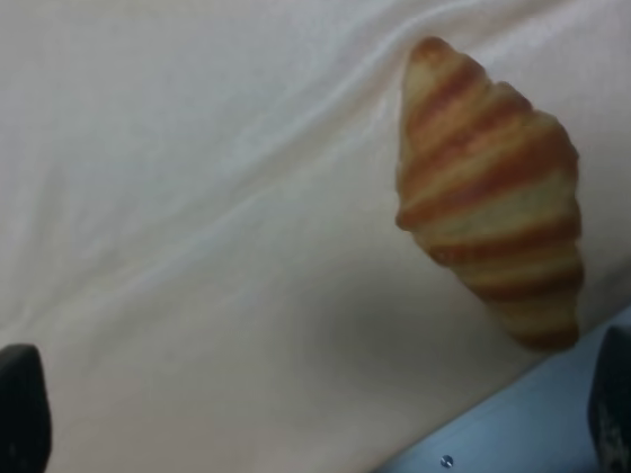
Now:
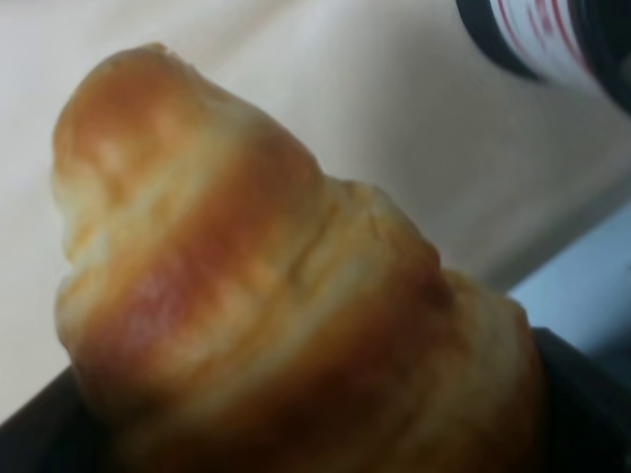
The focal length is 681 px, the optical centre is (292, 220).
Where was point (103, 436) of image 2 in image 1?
on the gripper
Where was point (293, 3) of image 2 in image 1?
[532, 21]
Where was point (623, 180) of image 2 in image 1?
out of view
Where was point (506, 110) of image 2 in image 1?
out of view
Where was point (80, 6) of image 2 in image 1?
[390, 2]
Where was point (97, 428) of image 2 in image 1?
on the gripper
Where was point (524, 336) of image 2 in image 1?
on the gripper
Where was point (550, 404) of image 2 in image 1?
on the gripper
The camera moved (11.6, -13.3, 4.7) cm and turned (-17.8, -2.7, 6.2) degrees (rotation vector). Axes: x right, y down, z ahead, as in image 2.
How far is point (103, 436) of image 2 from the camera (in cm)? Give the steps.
In image 1: it moves with the camera, so can't triangulate
Depth: about 10.2 cm
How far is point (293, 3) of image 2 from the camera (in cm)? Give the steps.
In image 1: (532, 21)
Lens distortion: small
Without the rotation = (532, 21) rotated by (17.8, 2.7, -6.2) degrees = (573, -281)
Shift in y = -281 - 3 = -284 px
Pixels from centre = -281 - 220 = -501 px
Depth = (focal length * move down - pixels from centre * move ahead) / shift = (681 * (-13.3) - (-501) * 4.7) / (-284) = (-9057.3 - (-2354.7)) / (-284) = -6702.6 / (-284) = 23.6 cm
